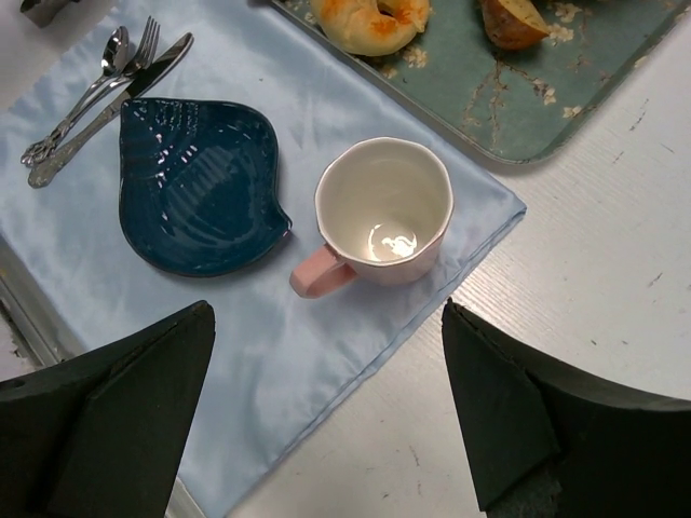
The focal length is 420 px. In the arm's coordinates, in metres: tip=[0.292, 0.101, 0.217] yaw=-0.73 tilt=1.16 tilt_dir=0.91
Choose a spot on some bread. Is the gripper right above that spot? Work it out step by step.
Bread: at (361, 29)
Spot straight below the gripper: (374, 350)
Gap right in the picture ~ -0.006 m
Gap up in the picture ~ 0.267 m
Picture right, in the arm's axes = (cos(yaw), sin(yaw)) = (cos(-0.73), sin(-0.73)) = (0.745, -0.667)
Picture up, in the arm's axes = (-sin(yaw), cos(yaw)) = (0.667, 0.745)
Move = gap right * picture right + gap up * picture up = -0.006 * (0.745, -0.667) + 0.267 * (0.667, 0.745) = (0.174, 0.203) m
Target = tip + move = (0.292, 0.101) + (0.174, 0.203) = (0.466, 0.304) m
Length of the move = sqrt(0.174**2 + 0.203**2) = 0.267 m
Lined up (within 0.02 m)? 0.267 >= 0.02, so no
